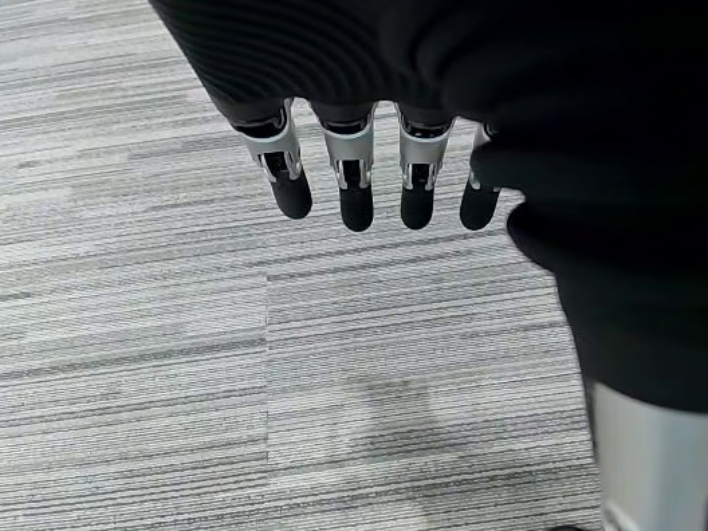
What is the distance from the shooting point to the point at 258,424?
0.52 m

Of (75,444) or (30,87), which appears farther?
(30,87)

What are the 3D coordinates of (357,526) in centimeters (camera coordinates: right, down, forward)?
(0.4, 29.8, 45.2)

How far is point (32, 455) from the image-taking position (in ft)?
1.72

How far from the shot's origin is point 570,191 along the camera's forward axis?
0.202 ft

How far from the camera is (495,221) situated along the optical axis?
627 millimetres

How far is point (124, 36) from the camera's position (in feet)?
2.90

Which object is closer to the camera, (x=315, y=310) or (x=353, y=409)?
(x=353, y=409)

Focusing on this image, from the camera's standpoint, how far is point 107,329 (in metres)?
0.60

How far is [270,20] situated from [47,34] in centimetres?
110.8

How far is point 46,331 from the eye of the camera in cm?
60.5

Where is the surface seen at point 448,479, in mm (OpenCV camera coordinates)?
(112, 252, 467)

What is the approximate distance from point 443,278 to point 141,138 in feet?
1.86

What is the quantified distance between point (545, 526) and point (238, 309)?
0.47 meters

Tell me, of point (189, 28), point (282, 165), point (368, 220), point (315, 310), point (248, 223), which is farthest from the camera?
point (248, 223)

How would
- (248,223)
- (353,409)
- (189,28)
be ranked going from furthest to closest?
(248,223) → (353,409) → (189,28)

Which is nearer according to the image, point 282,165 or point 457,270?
point 282,165

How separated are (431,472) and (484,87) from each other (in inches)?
19.55

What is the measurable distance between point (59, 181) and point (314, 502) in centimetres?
65.8

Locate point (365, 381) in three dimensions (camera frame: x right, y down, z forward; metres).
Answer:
(0.015, 0.152, 0.531)

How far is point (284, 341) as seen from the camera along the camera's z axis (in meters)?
0.57

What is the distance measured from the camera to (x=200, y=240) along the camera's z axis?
25.73 inches

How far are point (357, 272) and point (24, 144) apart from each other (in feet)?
2.11
